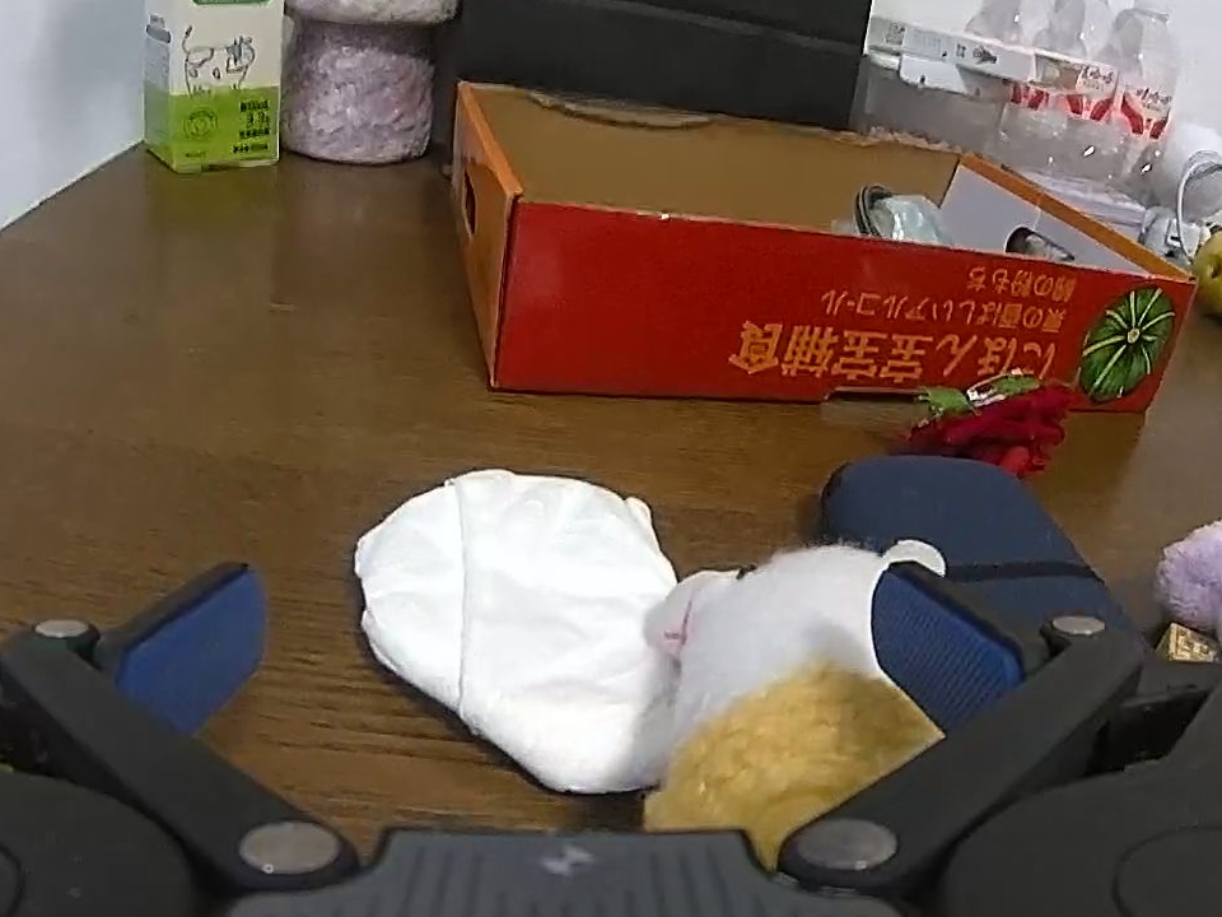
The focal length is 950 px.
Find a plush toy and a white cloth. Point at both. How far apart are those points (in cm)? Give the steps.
Plush toy: at (783, 715), depth ~ 13.6 cm
White cloth: at (508, 594), depth ~ 21.6 cm
Gap across the image ~ 4.7 cm
Depth gap = 21.6 - 13.6 = 8.0 cm
Total distance = sqrt(gap across the image**2 + depth gap**2) = sqrt(4.7**2 + 8.0**2) = 9.3 cm
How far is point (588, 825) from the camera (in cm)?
17.2
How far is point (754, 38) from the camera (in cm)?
57.0
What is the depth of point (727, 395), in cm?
35.4
